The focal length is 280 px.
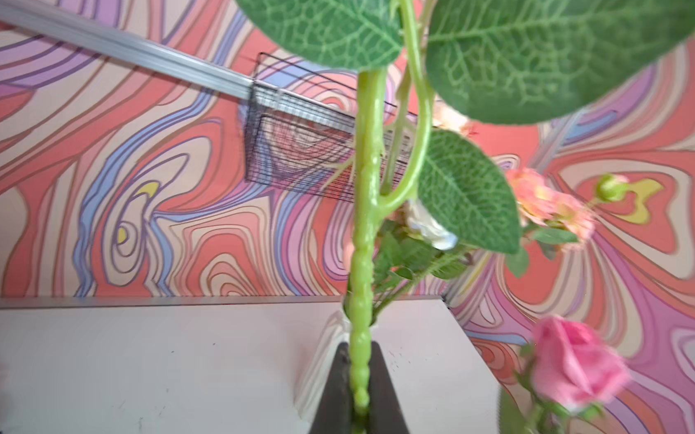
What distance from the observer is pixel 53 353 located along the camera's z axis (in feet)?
1.516

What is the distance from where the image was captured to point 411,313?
0.846m

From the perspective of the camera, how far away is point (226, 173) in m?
0.534

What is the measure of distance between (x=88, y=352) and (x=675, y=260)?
3.554 ft

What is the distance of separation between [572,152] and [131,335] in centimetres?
106.8

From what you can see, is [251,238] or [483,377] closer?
[251,238]

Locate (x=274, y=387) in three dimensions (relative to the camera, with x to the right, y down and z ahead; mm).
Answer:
(-138, 302, 542)

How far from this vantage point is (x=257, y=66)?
1.494ft

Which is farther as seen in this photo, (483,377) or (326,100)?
(483,377)

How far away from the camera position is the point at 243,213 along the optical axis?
23.22 inches

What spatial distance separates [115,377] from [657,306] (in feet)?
3.292

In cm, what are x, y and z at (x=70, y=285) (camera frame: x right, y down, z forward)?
(-52.5, 12.1, 54.3)

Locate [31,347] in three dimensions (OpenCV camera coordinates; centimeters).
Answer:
(-49.8, 19.2, 45.8)

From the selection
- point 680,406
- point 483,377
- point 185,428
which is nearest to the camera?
point 185,428

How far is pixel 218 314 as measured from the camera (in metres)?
0.617

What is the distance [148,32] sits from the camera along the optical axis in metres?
0.387

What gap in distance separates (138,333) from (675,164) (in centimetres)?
109.6

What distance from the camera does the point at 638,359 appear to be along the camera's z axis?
565mm

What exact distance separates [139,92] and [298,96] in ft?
0.782

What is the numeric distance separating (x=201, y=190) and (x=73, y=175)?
0.181 m

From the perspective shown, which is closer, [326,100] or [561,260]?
[326,100]

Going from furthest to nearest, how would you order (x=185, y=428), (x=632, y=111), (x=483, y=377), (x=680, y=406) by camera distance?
1. (x=483, y=377)
2. (x=632, y=111)
3. (x=680, y=406)
4. (x=185, y=428)

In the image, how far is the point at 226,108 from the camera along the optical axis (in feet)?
1.557
